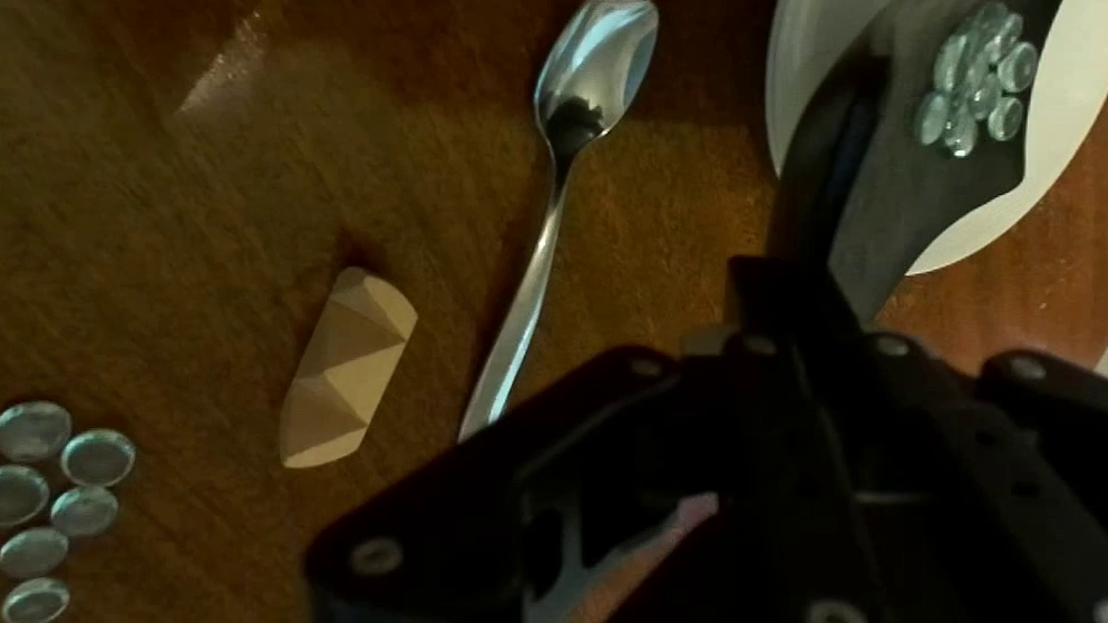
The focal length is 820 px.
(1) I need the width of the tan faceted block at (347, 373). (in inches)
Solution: 1.2 in
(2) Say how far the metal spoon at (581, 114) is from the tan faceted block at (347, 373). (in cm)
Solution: 12.2 cm
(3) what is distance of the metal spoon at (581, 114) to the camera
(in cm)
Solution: 29.7 cm
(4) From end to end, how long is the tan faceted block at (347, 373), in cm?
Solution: 7.5 cm
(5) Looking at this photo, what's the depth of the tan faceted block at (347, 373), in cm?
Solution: 28.0 cm
